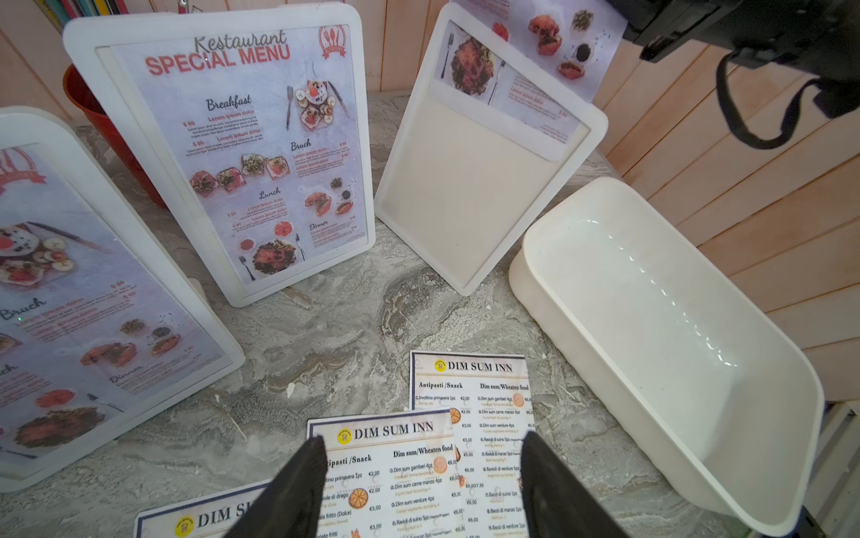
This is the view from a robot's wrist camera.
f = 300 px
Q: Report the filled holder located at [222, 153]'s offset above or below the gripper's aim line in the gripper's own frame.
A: The gripper should go 0.063 m up.
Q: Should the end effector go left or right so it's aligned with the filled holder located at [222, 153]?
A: Left, that's it.
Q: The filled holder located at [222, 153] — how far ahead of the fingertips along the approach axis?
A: Around 0.168 m to go.
